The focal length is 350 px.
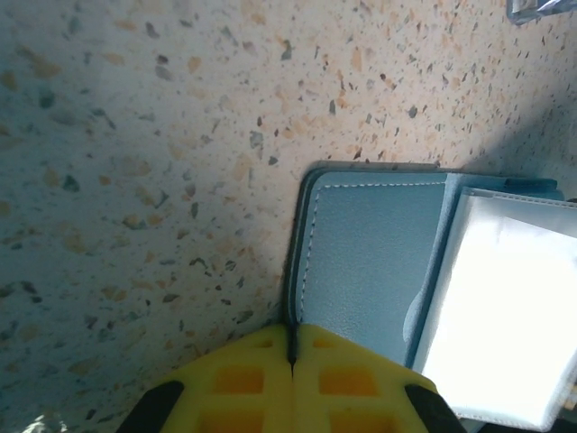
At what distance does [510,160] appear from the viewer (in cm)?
14.8

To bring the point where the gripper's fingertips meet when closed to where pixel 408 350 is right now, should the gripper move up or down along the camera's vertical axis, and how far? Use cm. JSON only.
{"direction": "down", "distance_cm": 1.8}

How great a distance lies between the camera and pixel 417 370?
0.459 feet

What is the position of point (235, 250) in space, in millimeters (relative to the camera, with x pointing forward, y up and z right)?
(76, -7, -11)

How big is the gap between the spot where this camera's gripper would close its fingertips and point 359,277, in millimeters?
27

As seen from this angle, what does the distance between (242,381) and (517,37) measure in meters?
0.136

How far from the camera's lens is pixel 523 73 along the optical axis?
0.424 ft

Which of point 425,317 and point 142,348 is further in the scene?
point 425,317

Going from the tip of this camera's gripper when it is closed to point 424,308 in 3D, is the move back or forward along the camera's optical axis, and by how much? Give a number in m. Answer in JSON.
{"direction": "forward", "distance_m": 0.040}

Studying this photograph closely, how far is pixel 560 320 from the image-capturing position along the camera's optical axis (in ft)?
0.463

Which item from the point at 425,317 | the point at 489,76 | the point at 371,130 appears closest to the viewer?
the point at 371,130

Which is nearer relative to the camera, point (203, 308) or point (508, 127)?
point (203, 308)

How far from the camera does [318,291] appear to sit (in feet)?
0.309

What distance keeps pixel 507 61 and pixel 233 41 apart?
106 mm

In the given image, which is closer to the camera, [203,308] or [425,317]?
[203,308]

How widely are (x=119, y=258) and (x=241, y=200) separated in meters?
0.025

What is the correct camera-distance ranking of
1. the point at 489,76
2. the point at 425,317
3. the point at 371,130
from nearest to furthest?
the point at 371,130, the point at 489,76, the point at 425,317

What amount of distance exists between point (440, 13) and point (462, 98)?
29 millimetres

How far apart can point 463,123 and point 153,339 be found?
11.1 centimetres

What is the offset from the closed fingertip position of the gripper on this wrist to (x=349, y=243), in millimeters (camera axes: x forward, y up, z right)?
(3, 27, 15)

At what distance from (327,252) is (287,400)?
0.136ft

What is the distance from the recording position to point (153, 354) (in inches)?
2.83

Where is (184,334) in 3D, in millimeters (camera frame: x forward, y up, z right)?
(75, -25, -22)

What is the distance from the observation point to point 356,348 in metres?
0.075

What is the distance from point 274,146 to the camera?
0.073 m

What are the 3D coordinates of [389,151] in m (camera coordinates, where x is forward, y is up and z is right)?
(0.096, 0.018, 0.028)

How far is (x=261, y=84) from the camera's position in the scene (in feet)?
0.218
